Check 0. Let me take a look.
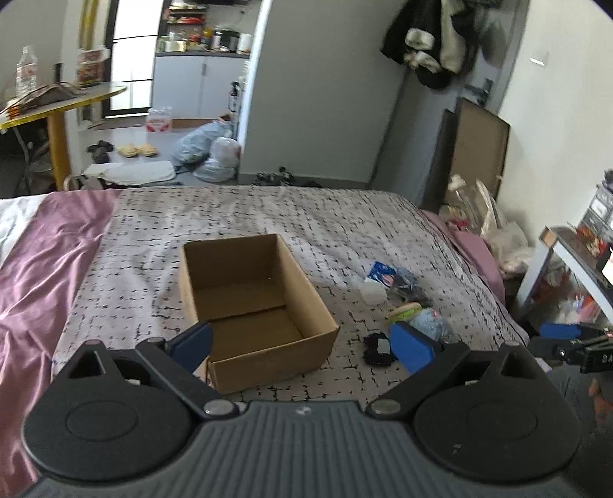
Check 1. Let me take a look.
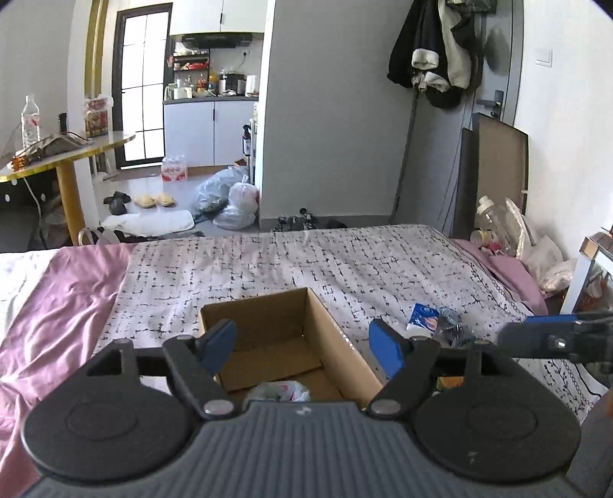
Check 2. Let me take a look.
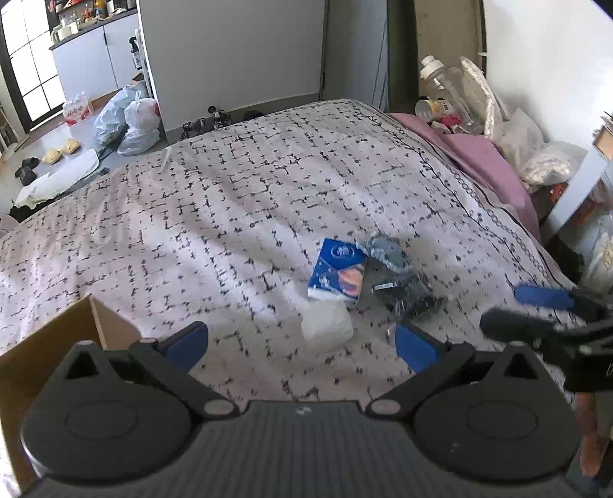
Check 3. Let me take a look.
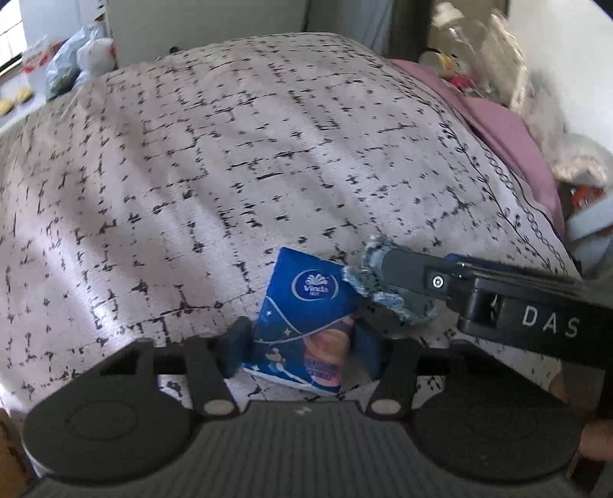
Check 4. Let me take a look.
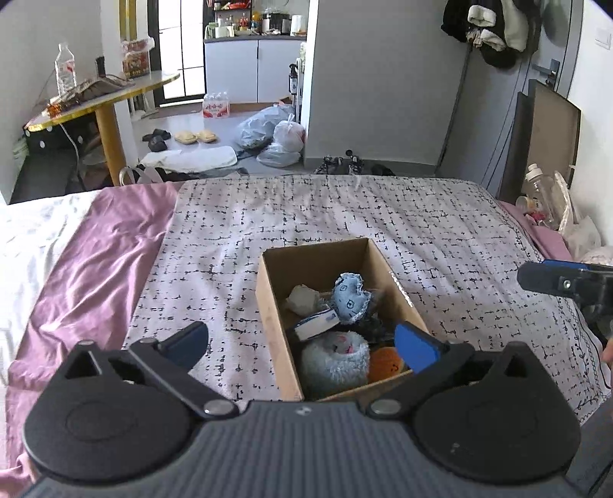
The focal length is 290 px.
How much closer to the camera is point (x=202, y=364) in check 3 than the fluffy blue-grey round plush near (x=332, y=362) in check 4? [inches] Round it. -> 7 inches.
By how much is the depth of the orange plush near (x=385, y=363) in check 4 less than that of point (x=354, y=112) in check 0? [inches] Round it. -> 50 inches.
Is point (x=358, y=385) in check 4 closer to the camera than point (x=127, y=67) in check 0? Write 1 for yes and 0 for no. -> 1
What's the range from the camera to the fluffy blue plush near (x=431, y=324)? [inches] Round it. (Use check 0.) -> 15 inches.
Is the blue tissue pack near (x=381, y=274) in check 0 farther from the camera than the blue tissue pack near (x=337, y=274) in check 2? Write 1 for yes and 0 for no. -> 1
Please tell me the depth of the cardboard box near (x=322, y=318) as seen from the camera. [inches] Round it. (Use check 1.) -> 15 inches.
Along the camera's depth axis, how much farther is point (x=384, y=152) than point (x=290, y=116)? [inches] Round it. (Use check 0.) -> 11 inches.
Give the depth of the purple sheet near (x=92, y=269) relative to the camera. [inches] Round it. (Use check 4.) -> 18 inches.
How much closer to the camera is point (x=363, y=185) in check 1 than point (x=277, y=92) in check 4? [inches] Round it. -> 23 inches.
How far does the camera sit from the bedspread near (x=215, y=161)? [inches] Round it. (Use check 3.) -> 8 inches.
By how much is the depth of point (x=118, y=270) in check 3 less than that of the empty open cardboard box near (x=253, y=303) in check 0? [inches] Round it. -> 12 inches.
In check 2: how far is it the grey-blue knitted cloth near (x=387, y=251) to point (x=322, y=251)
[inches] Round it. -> 3 inches.
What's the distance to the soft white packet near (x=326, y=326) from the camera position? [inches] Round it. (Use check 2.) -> 10 inches.
